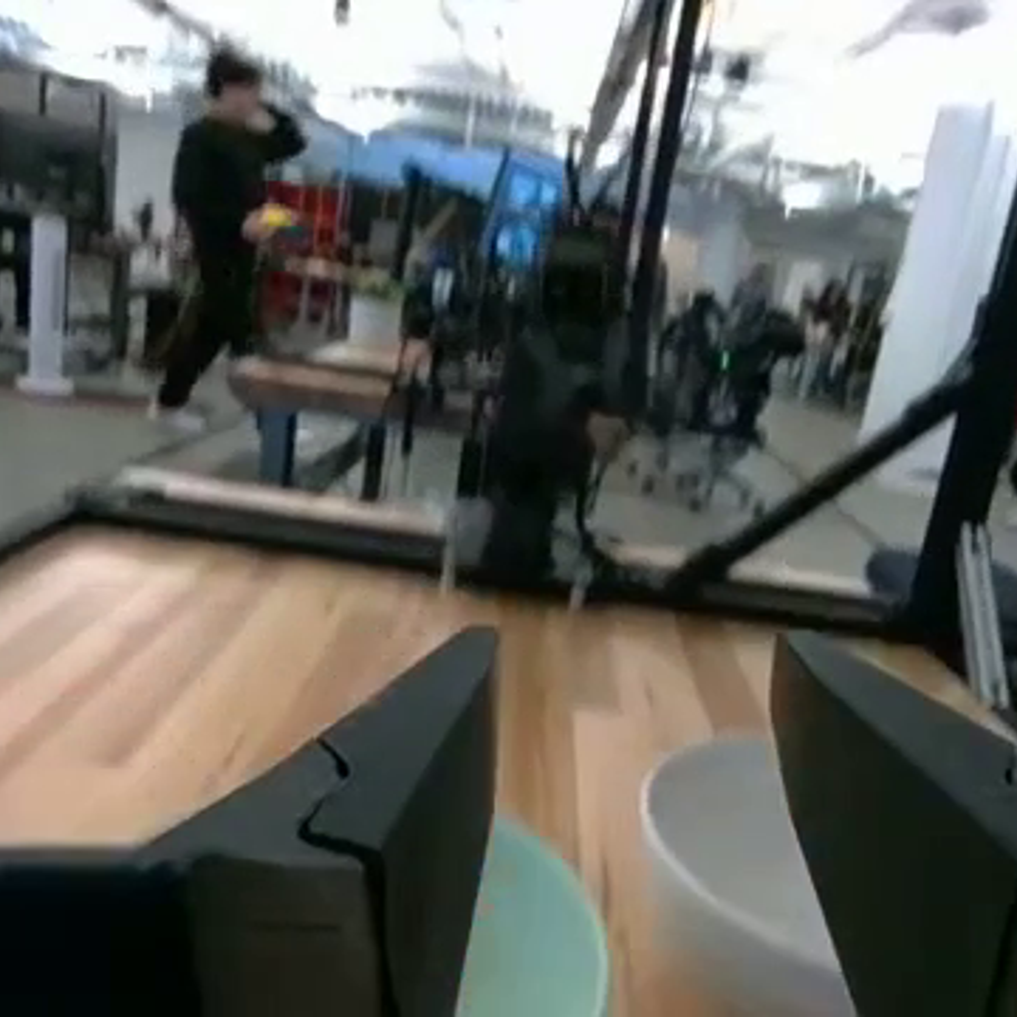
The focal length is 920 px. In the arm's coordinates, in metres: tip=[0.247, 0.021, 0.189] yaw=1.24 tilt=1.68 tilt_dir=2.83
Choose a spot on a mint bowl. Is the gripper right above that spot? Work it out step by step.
Mint bowl: at (540, 905)
Where the gripper would land: below the image
Gap right in the image ≈ 0.003 m
Gap up in the image ≈ 0.150 m
Image right, in the arm's axes = (cos(yaw), sin(yaw)) = (cos(1.24), sin(1.24)) = (0.325, 0.946)
Image up, in the arm's axes = (-sin(yaw), cos(yaw)) = (-0.946, 0.325)
Move = gap right × image right + gap up × image up = 0.003 × (0.325, 0.946) + 0.150 × (-0.946, 0.325) = (-0.141, 0.052) m
Target = tip + move = (0.247, 0.021) + (-0.141, 0.052) = (0.106, 0.073) m
Distance to move = √((-0.141)² + 0.052²) = 0.150 m
Lined up (within 0.02 m)? 0.150 ≥ 0.02, so no
